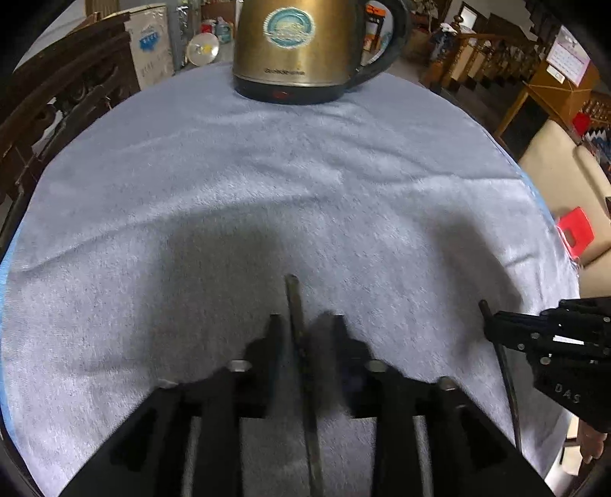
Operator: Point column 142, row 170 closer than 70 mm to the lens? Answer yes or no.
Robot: No.
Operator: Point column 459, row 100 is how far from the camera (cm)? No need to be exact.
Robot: Around 172 cm.
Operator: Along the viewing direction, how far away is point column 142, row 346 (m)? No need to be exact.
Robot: Around 0.11 m.
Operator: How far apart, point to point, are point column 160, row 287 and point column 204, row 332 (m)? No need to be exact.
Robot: Around 0.04 m.
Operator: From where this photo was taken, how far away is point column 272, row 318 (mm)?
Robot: Around 119 mm.
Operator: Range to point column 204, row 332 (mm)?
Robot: Around 121 mm.
